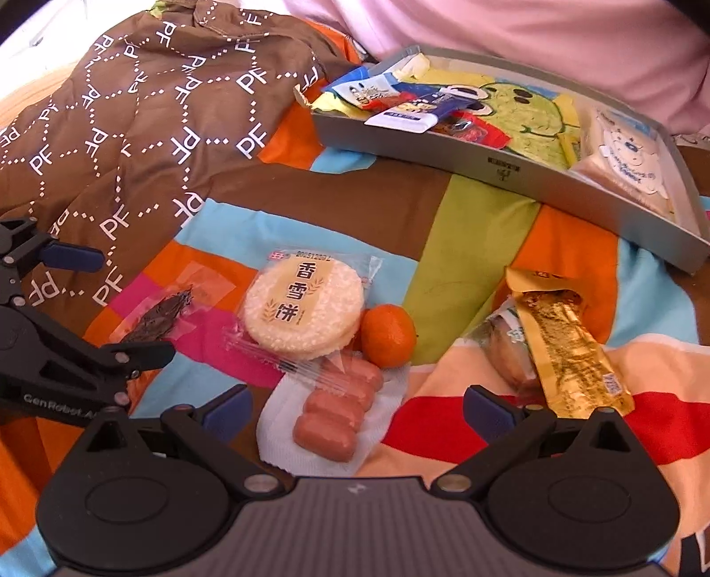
More than 10 cm between the camera and the spot at pixel 366,243? Format: JSON
=> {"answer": true}
Which is nearer in depth, the spot at pixel 285,95 or the spot at pixel 580,151? Format: JSON
=> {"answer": "spot at pixel 580,151"}
For this image, is the camera closer to the spot at pixel 416,441 or not, when compared with the spot at pixel 312,128? Format: JSON
=> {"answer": true}
Depth reading at the spot at pixel 111,321, in cm? Format: JSON
=> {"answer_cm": 19.0}
Work out how far the spot at pixel 459,544 is from the camera's viewpoint. (Unit: cm) Format: JSON
=> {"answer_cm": 4.0}
